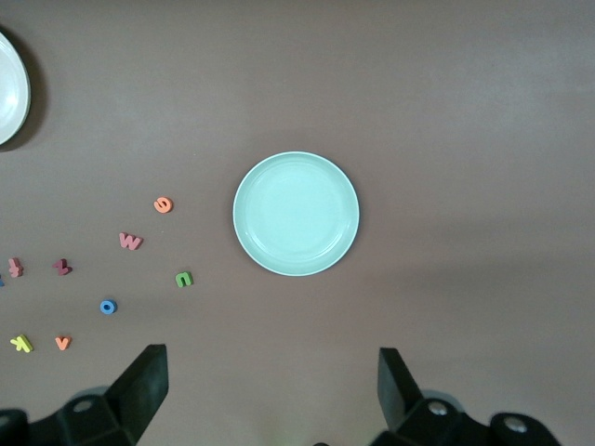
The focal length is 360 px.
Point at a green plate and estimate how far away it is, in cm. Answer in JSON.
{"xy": [295, 214], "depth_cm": 58.4}
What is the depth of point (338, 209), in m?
0.577
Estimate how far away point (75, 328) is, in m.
0.644
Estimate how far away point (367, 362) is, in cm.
63.8
